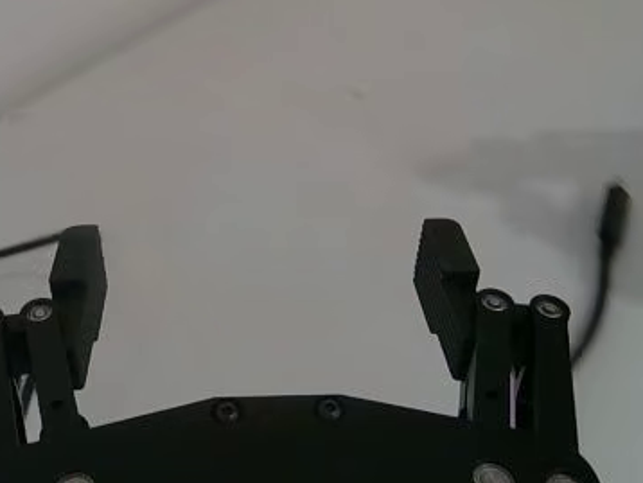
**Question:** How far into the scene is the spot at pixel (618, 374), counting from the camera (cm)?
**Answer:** around 27.7 cm

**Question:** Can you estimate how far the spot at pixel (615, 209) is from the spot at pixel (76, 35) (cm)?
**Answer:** around 40.9 cm

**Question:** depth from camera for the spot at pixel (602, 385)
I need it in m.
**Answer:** around 0.275 m

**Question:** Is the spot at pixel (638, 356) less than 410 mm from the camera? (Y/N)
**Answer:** Y

